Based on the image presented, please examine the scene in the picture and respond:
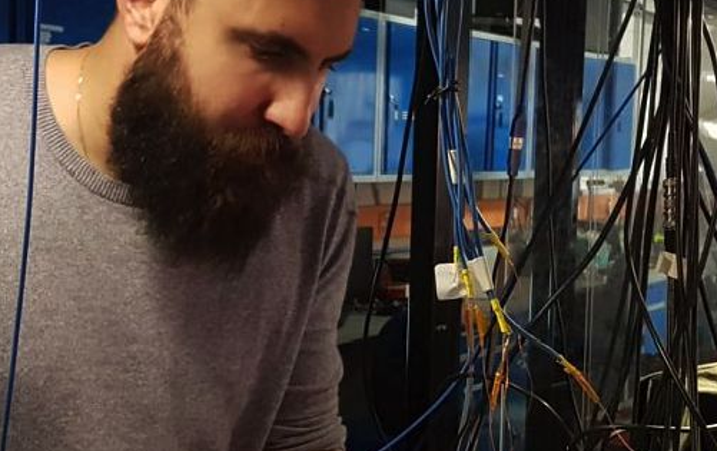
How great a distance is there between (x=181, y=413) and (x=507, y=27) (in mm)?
2176

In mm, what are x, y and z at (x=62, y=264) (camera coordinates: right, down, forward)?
(-280, 36, 1056)

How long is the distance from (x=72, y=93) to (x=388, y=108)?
2.62 meters

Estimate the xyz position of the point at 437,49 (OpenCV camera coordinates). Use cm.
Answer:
(10, -22, 143)

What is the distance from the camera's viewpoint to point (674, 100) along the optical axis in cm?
126

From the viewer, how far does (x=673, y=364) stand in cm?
126

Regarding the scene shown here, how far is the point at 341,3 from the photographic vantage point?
1000mm

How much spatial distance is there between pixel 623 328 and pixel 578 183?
745mm

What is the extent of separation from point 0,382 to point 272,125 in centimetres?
35

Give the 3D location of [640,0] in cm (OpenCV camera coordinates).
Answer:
(52, -42, 210)

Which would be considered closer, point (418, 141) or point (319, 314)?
point (319, 314)

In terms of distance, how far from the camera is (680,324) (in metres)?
1.27

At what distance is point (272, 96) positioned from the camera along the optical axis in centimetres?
101

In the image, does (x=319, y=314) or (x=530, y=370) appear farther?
(x=530, y=370)

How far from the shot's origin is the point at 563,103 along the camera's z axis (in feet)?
8.81

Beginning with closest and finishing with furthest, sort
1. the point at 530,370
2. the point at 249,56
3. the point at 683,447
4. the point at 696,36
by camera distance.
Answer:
the point at 249,56 → the point at 696,36 → the point at 683,447 → the point at 530,370

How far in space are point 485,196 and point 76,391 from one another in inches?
69.2

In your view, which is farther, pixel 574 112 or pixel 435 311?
pixel 574 112

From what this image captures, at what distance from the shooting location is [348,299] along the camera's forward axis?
11.1ft

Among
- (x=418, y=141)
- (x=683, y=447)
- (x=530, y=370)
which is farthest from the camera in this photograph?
(x=530, y=370)

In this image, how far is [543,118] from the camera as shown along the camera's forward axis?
271 centimetres

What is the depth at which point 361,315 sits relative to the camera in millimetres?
3414

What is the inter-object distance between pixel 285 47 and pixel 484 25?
6.83ft
